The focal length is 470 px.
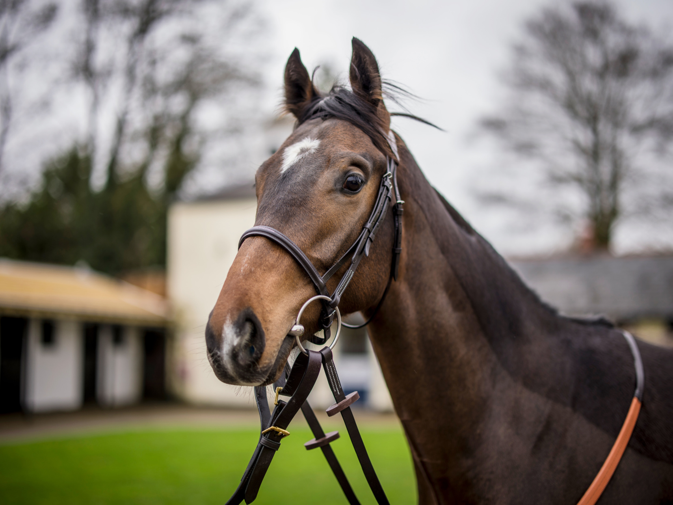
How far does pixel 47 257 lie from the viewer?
2461 centimetres

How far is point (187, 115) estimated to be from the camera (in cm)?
2173

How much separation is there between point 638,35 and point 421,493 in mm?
19109

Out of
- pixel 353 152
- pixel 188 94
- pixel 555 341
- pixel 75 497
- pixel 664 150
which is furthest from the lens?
pixel 188 94

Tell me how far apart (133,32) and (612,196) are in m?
20.2

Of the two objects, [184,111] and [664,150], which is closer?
[664,150]

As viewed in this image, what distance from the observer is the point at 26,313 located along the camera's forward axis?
14.0 meters

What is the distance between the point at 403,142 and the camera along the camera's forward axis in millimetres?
2015

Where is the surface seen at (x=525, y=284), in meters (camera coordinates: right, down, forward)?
(0.88, 0.15, 2.18)

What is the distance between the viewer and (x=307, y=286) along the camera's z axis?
1.51 metres

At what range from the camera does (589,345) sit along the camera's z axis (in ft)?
6.84

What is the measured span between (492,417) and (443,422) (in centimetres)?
20

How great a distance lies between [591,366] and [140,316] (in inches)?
722

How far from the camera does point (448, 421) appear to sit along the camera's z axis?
5.92ft

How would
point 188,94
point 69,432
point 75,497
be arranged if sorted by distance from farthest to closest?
point 188,94, point 69,432, point 75,497

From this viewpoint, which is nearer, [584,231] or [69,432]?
[69,432]

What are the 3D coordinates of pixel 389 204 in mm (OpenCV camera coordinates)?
(198, -179, 1746)

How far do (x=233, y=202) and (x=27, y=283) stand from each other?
7.85 meters

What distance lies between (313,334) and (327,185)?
51 cm

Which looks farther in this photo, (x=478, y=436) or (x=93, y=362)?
(x=93, y=362)

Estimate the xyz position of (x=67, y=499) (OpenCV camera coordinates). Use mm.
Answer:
(-3646, 3350, 6431)

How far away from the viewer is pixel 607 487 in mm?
1737

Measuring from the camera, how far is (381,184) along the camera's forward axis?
1.74m
